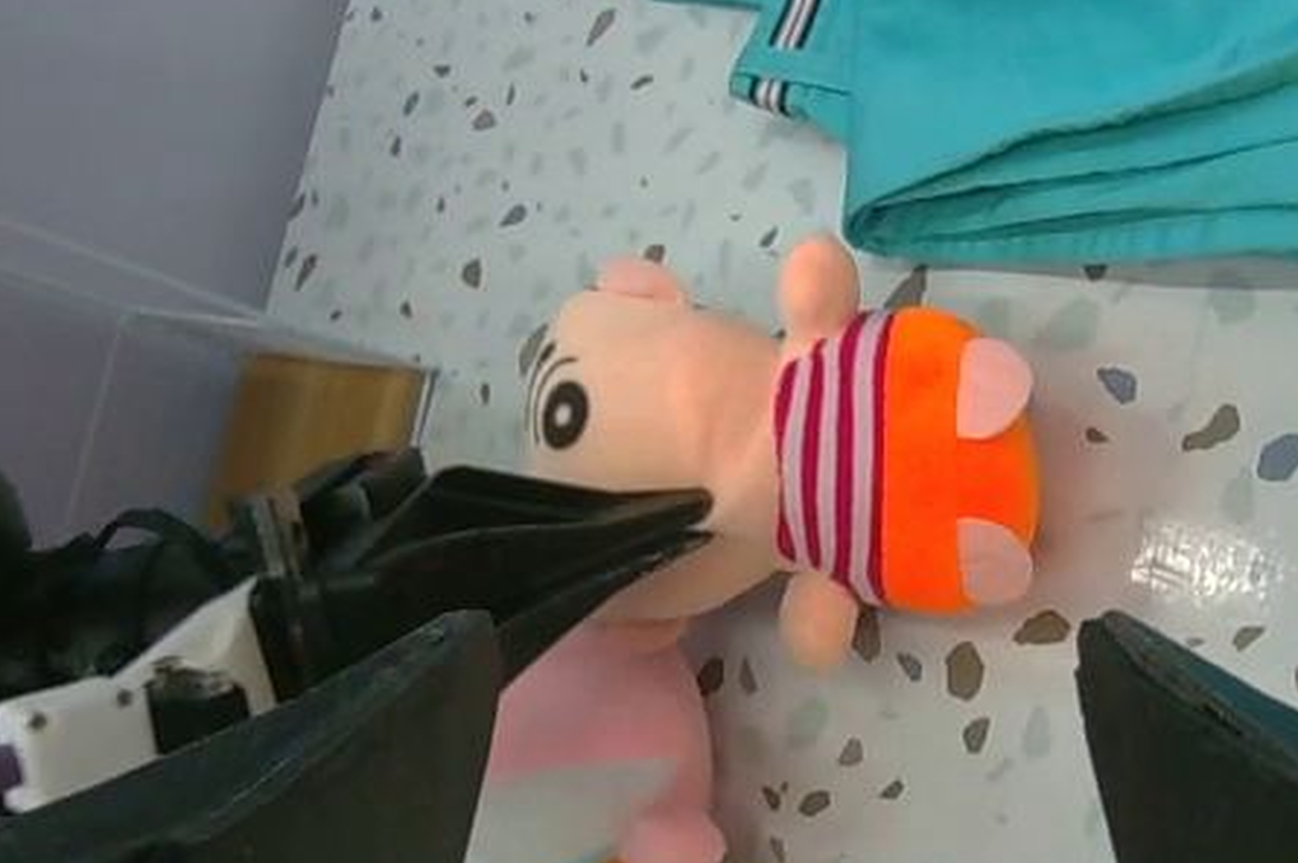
Estimate the physical length of the striped shirt near x=832, y=392 from the picture. In cm, please.
Approximately 7.1 centimetres.
Work out how far the toy near x=859, y=447 is from the camera's viewpoint. In cm, please.
That's 32.7 centimetres.
From this vantage point, how far off is the striped shirt near x=832, y=392 in cm?
The depth is 33.3 centimetres.
